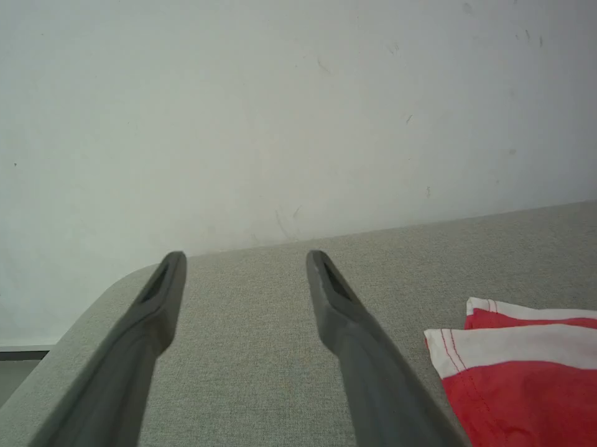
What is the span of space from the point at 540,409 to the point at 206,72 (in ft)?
1.654

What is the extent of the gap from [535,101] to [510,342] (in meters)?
0.413

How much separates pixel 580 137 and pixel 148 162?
2.282ft

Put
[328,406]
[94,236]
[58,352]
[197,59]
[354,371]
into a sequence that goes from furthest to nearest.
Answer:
1. [94,236]
2. [197,59]
3. [58,352]
4. [328,406]
5. [354,371]

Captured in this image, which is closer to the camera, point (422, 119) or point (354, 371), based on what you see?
point (354, 371)

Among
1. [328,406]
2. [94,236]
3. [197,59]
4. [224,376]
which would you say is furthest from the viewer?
[94,236]

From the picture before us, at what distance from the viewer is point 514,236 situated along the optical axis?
14.07 inches

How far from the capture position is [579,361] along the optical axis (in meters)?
0.196

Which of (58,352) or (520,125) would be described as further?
(520,125)

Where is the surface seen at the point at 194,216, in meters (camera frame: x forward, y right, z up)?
(0.573, -0.203, 0.013)

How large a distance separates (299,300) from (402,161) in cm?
31.1

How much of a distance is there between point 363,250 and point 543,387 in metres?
0.229

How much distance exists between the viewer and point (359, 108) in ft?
1.554

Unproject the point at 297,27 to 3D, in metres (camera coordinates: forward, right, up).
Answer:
(0.418, -0.001, 0.274)

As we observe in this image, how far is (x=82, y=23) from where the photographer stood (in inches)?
16.03

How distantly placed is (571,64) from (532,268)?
0.339 metres

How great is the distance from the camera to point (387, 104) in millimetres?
470

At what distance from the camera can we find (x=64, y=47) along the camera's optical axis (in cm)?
42.1

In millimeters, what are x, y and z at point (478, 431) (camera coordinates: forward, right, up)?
(179, 99, -115)

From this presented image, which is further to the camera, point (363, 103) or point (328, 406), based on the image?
point (363, 103)

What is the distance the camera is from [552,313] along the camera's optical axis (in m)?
0.241

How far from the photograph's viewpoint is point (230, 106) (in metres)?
0.470

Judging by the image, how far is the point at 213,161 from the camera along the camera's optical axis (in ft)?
1.695
